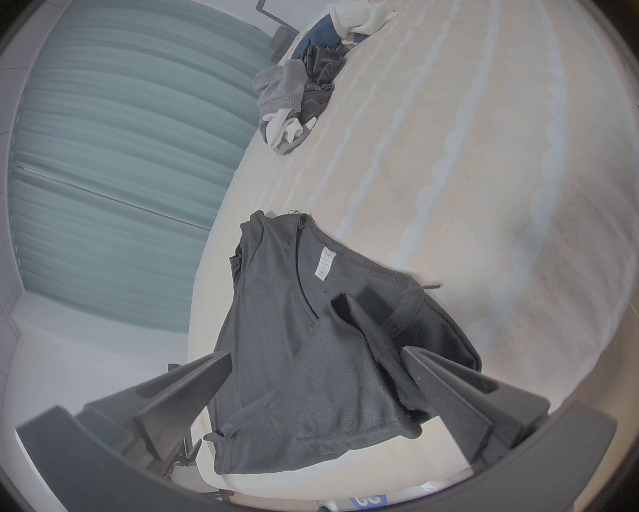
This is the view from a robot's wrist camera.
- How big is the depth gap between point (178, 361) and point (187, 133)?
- It's 702 mm farther away.
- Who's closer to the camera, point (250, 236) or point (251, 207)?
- It looks like point (250, 236) is nearer.
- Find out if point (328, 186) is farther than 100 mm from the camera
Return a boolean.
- true
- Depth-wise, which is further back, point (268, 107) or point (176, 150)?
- Point (176, 150) is further.
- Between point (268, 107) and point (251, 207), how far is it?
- That's roughly 258 mm.
